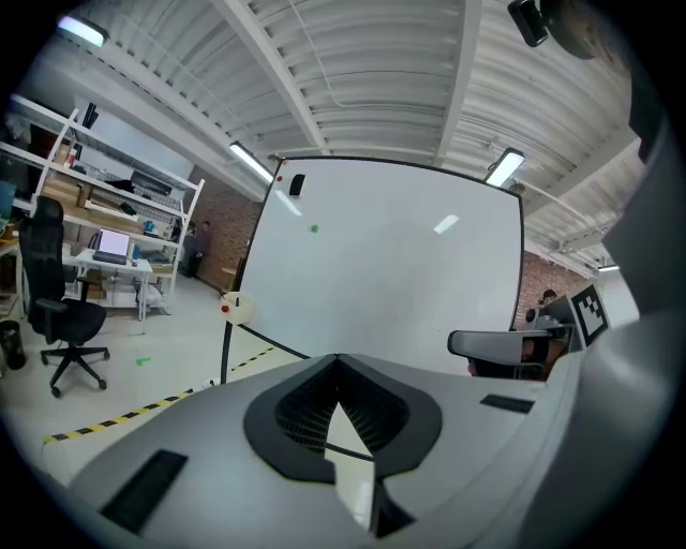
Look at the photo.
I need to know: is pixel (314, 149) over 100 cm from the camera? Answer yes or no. yes
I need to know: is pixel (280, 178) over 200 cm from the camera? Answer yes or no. no
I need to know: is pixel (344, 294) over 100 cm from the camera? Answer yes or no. no
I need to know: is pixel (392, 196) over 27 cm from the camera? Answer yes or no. yes
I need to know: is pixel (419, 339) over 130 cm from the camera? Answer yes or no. no
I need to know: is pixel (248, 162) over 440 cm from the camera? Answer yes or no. no
